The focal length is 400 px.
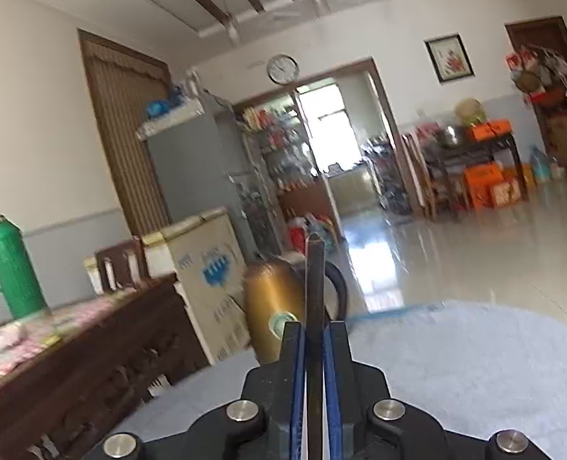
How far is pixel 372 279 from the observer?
3012mm

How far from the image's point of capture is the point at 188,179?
3159 millimetres

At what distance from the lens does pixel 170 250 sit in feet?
6.171

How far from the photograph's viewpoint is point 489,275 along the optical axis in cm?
224.5

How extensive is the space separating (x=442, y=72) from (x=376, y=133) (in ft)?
3.784

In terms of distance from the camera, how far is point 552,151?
158.23 inches

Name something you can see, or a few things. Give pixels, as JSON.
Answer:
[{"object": "darker chopstick", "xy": [316, 393]}]

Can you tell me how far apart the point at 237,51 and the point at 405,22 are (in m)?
2.125

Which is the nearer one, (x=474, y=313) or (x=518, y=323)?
(x=518, y=323)

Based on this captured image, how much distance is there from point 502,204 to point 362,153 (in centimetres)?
190.0

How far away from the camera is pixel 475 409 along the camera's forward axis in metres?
0.428

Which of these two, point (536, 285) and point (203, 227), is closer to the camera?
point (536, 285)

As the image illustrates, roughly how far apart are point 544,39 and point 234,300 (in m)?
4.900

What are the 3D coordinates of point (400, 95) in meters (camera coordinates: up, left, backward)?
(1.611, -1.386, -4.418)

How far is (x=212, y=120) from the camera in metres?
3.049

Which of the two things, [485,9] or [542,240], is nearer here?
[542,240]

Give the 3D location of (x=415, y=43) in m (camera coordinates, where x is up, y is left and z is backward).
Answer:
(2.269, -1.571, -4.245)

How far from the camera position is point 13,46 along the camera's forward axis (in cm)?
180.5
